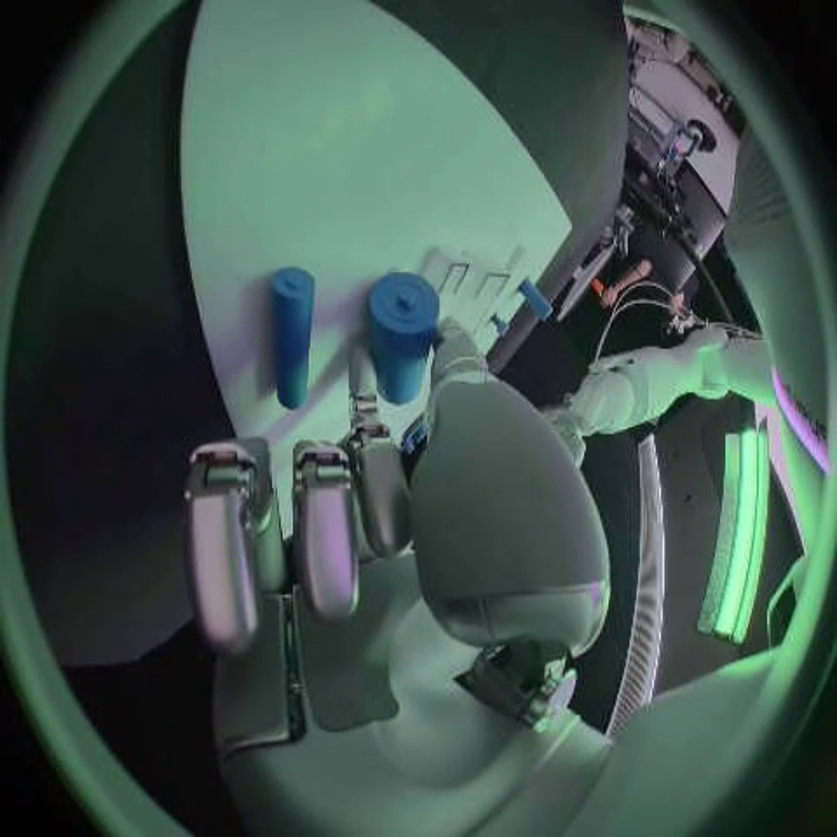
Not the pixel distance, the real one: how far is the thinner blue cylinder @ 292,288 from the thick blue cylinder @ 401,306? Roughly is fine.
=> The estimated distance from the thick blue cylinder @ 401,306 to the thinner blue cylinder @ 292,288 is 55 millimeters.
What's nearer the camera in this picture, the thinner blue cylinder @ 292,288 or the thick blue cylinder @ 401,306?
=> In this photo, of the thinner blue cylinder @ 292,288 and the thick blue cylinder @ 401,306, the one closer to the camera is the thinner blue cylinder.
